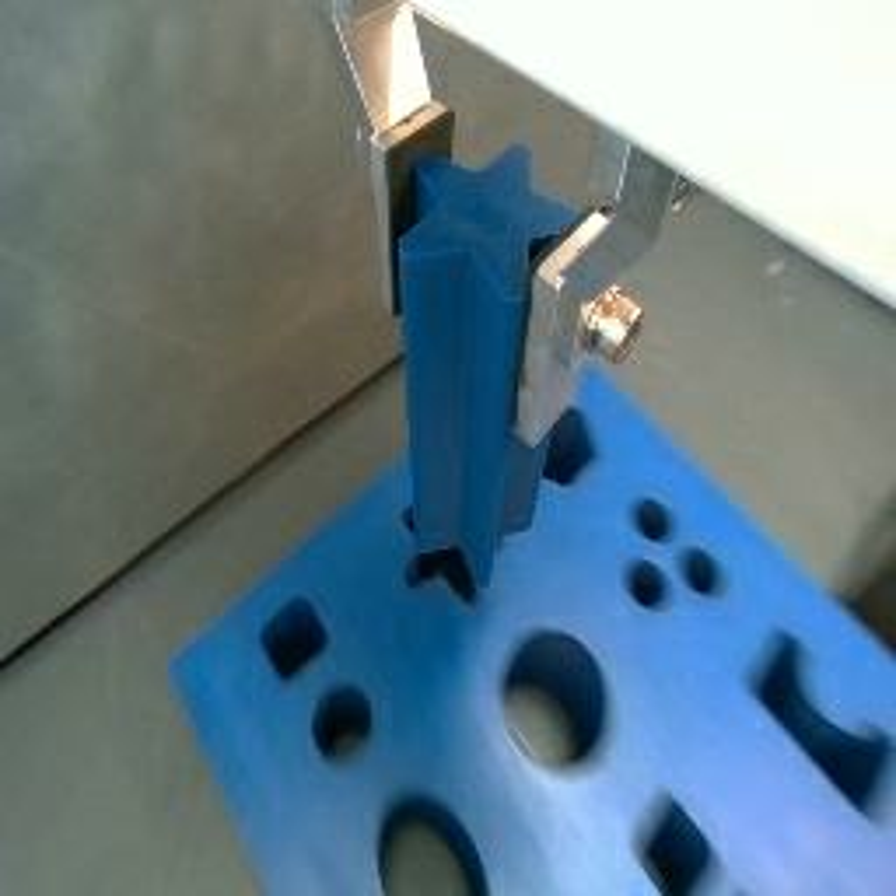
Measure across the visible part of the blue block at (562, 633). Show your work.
Real span ~ 27.1 cm
Edges: (208, 633), (862, 633)
Apparent span = 862 - 208 = 654 px
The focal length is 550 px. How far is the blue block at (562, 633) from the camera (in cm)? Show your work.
Distance from the camera = focal length * real span / apparent span = 550 * 27.1 / 654 = 22.8 cm
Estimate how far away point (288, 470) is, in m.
0.317
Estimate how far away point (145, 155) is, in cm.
26.8
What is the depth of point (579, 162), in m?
0.440
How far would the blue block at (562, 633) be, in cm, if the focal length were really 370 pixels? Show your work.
Distance from the camera = focal length * real span / apparent span = 370 * 27.1 / 654 = 15.3 cm
